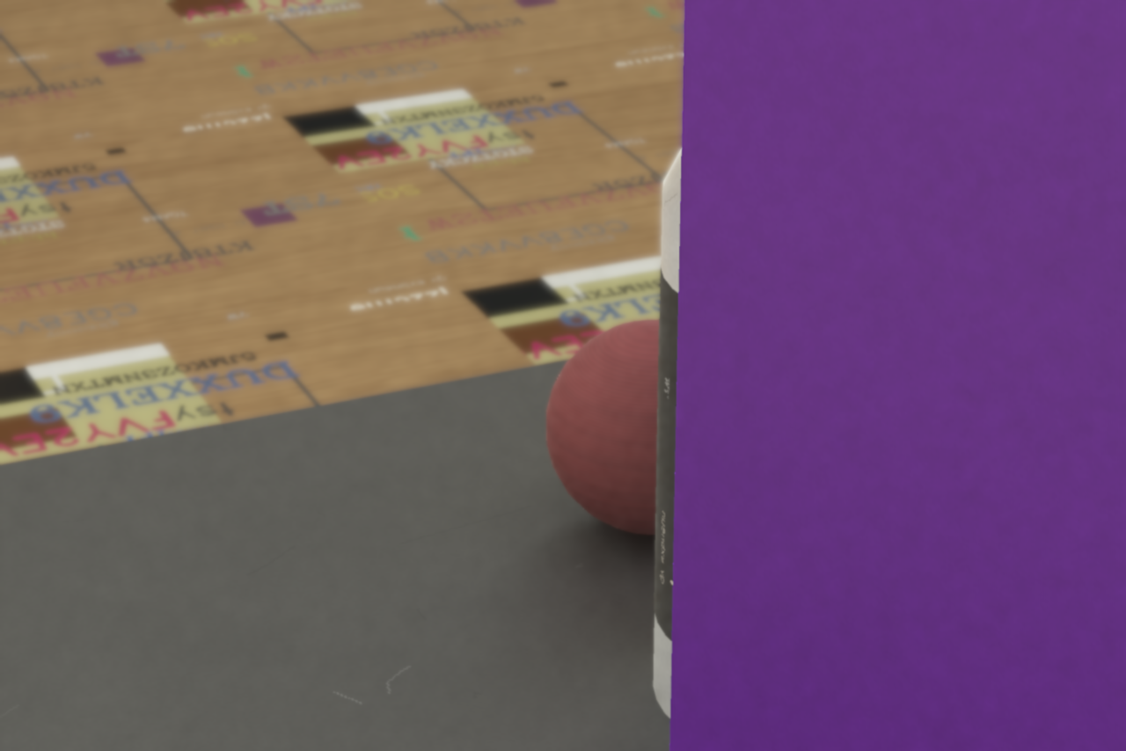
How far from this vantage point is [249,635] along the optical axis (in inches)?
22.61

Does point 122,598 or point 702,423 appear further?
point 122,598

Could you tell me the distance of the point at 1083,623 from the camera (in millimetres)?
410

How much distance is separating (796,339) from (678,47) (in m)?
2.53

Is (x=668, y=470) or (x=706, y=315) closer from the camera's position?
(x=706, y=315)

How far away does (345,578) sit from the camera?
0.59m

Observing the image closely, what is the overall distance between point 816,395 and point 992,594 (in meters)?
0.03

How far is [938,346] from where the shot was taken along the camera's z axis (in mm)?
409

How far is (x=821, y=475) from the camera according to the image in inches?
16.83

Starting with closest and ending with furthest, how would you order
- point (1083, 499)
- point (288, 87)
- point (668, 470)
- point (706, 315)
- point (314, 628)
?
1. point (1083, 499)
2. point (706, 315)
3. point (668, 470)
4. point (314, 628)
5. point (288, 87)

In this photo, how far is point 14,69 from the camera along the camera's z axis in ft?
9.44

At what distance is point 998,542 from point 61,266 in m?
2.12

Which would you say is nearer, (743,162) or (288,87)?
(743,162)

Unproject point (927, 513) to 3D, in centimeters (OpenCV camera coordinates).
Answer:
(4.7, 1.8, 41.9)

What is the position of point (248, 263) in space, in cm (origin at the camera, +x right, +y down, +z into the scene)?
(-23.9, -8.5, 249.1)

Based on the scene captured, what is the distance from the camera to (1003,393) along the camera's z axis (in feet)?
1.33

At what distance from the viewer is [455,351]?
2348 millimetres

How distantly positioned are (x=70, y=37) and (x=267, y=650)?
2.44m

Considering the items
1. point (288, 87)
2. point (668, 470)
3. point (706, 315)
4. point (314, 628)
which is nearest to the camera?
point (706, 315)

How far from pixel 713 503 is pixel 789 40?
2.70 inches

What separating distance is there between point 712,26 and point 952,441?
6.1 cm

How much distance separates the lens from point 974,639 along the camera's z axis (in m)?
0.42

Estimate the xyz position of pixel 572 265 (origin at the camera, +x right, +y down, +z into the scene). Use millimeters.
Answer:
(7, -84, 2489)
